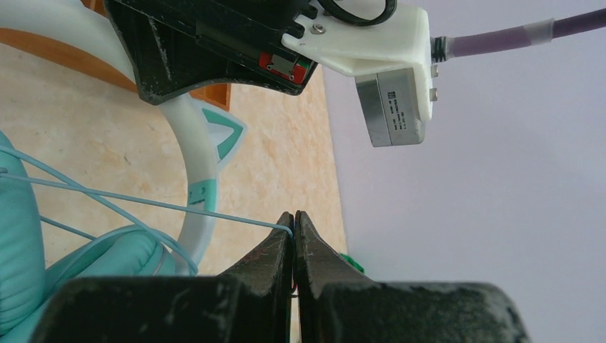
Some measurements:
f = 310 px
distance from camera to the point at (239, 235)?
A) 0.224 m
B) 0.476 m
B
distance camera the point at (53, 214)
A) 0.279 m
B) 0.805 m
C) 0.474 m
A
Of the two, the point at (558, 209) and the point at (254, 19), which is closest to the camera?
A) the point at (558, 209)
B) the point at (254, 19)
B
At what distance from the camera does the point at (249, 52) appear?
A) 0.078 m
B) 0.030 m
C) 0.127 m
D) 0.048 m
C
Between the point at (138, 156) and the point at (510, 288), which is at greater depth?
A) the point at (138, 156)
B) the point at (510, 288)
B
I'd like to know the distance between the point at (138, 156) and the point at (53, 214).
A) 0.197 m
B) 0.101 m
B
